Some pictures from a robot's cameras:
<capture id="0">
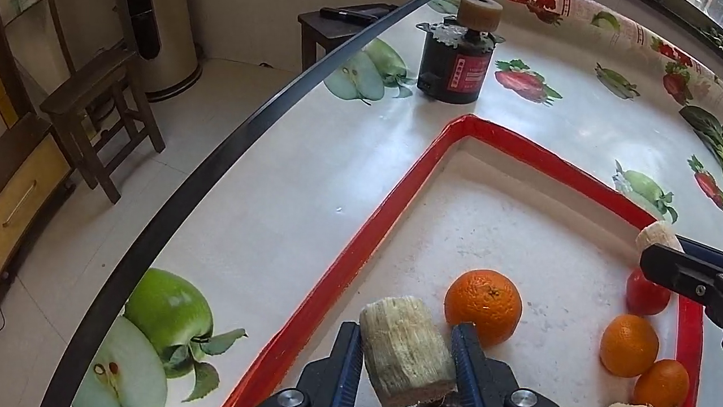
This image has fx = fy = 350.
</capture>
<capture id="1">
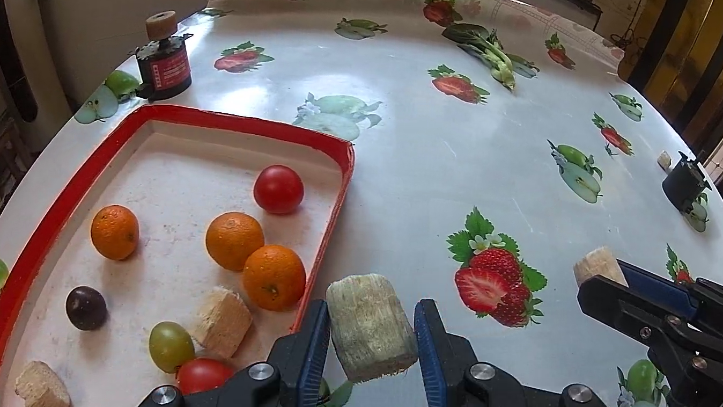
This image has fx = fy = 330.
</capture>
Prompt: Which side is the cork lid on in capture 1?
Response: left

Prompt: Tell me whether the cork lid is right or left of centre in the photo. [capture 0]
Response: right

